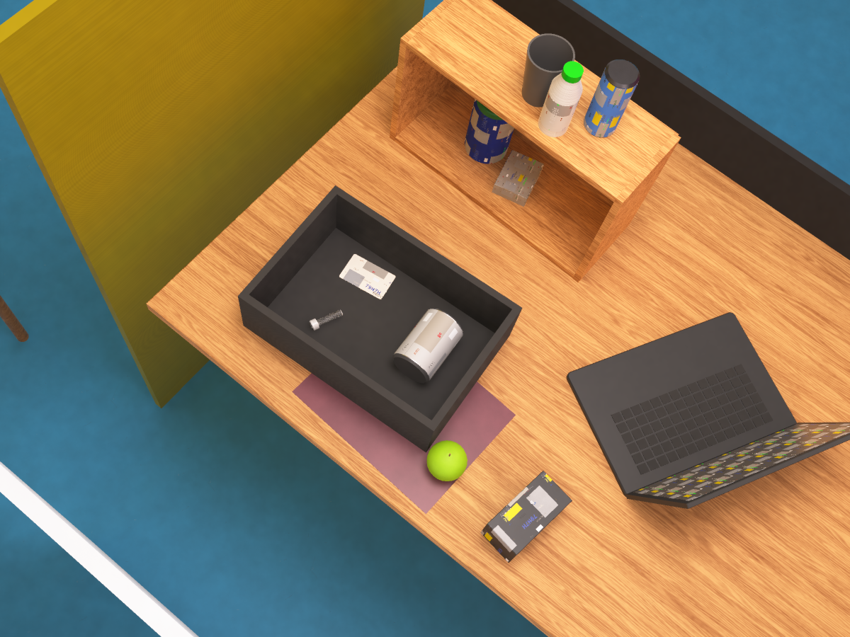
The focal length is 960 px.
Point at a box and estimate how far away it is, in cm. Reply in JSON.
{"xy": [518, 178], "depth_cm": 176.7}
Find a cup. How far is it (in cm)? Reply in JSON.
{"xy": [547, 58], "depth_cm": 151.2}
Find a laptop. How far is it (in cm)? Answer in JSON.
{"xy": [693, 416], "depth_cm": 164.4}
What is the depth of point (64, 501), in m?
2.249
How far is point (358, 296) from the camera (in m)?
1.681
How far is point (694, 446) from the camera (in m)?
1.621
